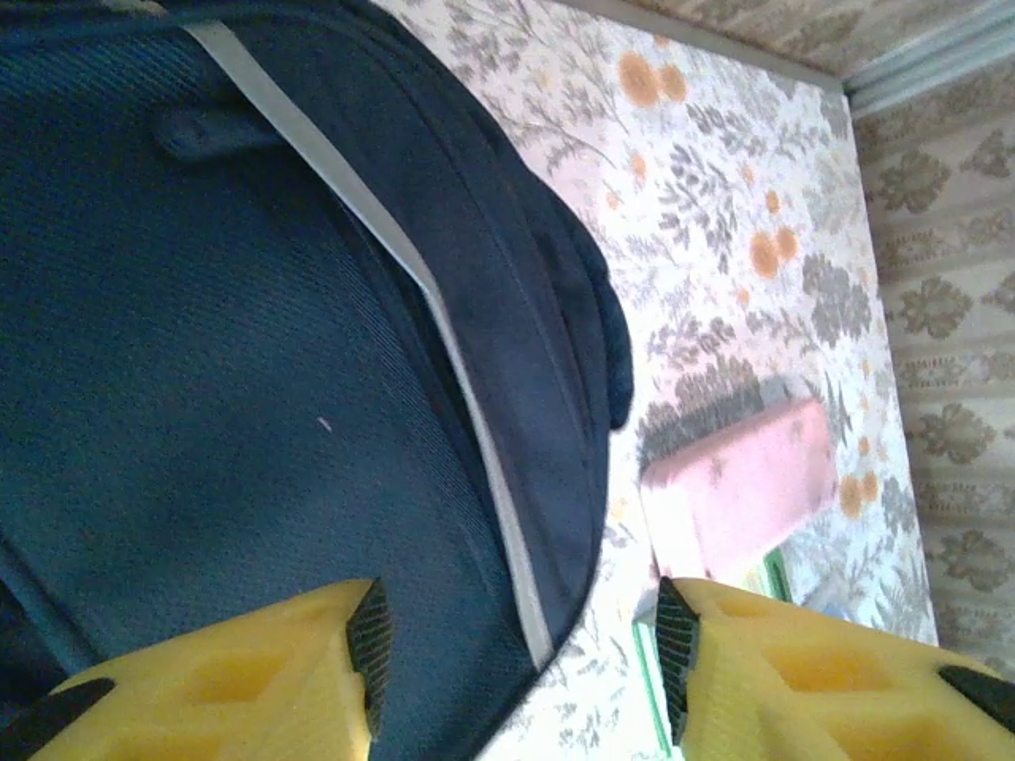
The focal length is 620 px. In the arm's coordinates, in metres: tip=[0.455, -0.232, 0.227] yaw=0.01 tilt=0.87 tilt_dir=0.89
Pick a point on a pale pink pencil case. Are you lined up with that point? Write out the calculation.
Pale pink pencil case: at (723, 500)
Spot straight below the gripper: (275, 550)
Error right in the image ≈ 0.297 m
Error up in the image ≈ 0.011 m
Image right, in the arm's axes = (cos(yaw), sin(yaw)) = (cos(0.01), sin(0.01)) = (1.000, 0.010)
Image up, in the arm's axes = (-sin(yaw), cos(yaw)) = (-0.010, 1.000)
Move = error right × image right + error up × image up = 0.297 × (1.000, 0.010) + 0.011 × (-0.010, 1.000) = (0.297, 0.014) m
Target = tip + move = (0.455, -0.232) + (0.297, 0.014) = (0.752, -0.218) m
Length of the move = √(0.297² + 0.014²) = 0.297 m
Lined up (within 0.02 m)? 0.297 ≥ 0.02, so no
